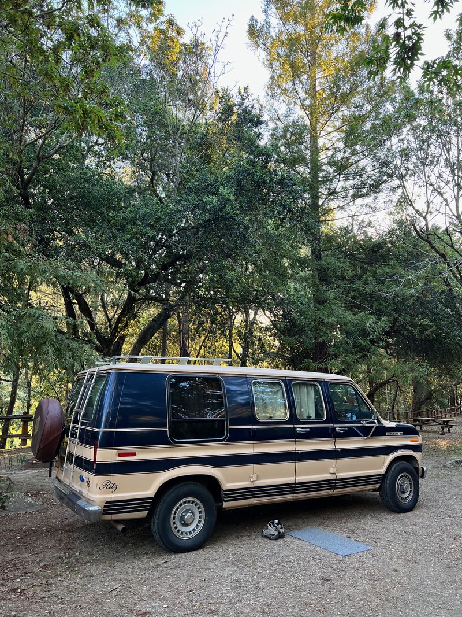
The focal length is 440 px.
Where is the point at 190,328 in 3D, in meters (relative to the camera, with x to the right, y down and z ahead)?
(-1.71, 0.83, 18.64)

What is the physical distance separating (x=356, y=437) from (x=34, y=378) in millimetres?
20363

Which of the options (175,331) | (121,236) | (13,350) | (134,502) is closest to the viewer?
(134,502)

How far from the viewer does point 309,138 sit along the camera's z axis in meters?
16.0

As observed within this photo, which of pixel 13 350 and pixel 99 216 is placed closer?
pixel 13 350

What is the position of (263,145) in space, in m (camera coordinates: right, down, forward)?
(0.92, -4.57, 12.32)

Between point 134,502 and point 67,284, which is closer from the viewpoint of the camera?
point 134,502

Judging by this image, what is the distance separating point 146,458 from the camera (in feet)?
15.6

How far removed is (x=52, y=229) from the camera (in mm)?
11523

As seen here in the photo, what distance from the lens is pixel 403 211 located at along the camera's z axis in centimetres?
1546

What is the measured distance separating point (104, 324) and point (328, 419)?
13.4m

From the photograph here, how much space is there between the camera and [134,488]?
183 inches

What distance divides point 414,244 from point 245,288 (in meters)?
6.43

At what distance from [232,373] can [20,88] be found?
5.79 m

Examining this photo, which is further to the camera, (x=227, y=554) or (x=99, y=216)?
(x=99, y=216)

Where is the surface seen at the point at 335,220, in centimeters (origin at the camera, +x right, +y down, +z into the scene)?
(387, -326, 1630)

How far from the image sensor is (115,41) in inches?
442

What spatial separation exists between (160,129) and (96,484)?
37.7ft

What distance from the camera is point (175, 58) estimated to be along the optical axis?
14.1m

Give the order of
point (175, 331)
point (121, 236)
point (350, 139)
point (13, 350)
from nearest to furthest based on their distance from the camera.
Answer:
point (13, 350), point (121, 236), point (350, 139), point (175, 331)

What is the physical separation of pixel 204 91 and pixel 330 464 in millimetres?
12386

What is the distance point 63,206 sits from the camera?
460 inches

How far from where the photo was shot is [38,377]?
8.31 m
